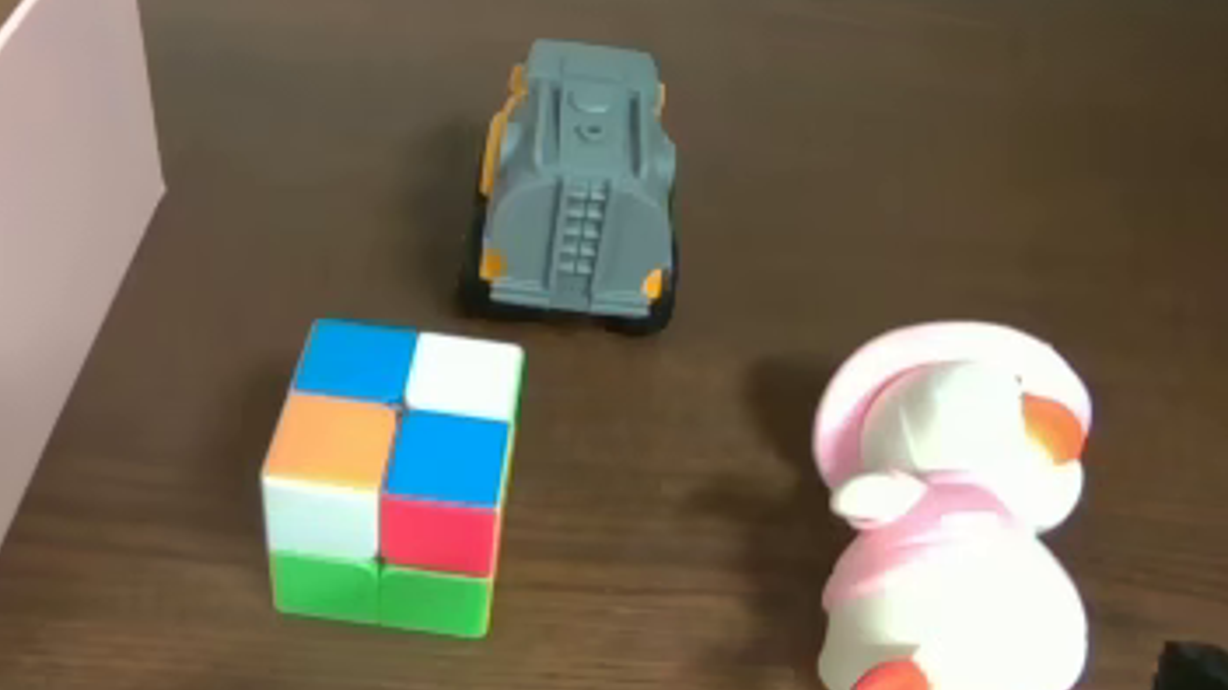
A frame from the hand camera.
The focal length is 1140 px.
Panning a tight window horizontally from the colour cube seen at 400,471 toward the white-pink duck seen at 953,544: is that a pan to the left or right?
Answer: right
Once the picture is given a quarter turn to the left, is the white-pink duck seen at 953,544 positioned lower or higher than the colour cube seen at 400,471?
Answer: higher
If y increases upward from the bottom of the image, is the y of the grey toy truck seen at 586,190 minus the y of the colour cube seen at 400,471 positive or negative?
Answer: positive
